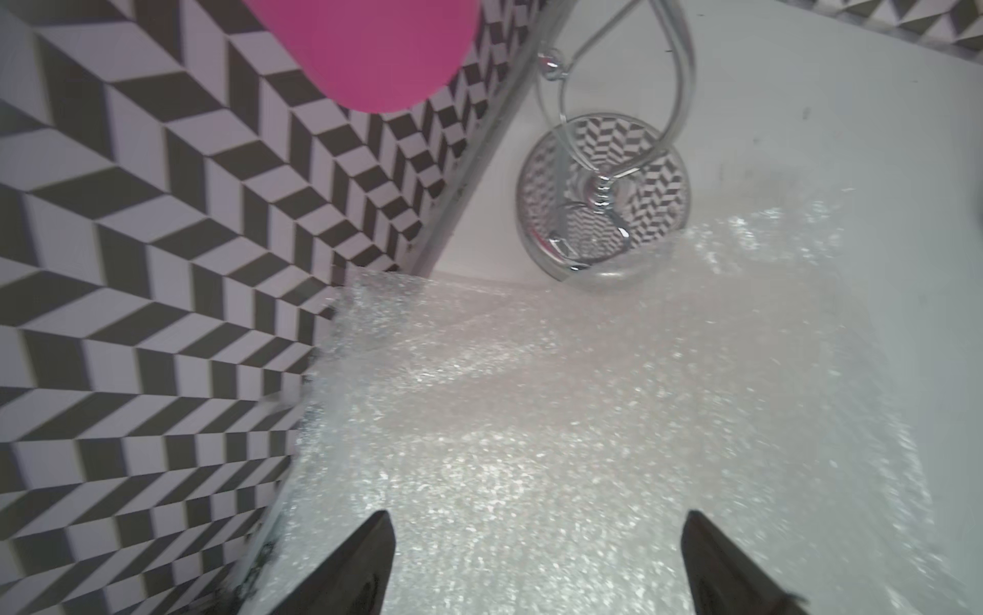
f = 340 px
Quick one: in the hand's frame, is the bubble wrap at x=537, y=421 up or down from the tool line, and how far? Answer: down 4.0 inches
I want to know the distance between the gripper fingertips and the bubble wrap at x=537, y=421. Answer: 7.0 inches
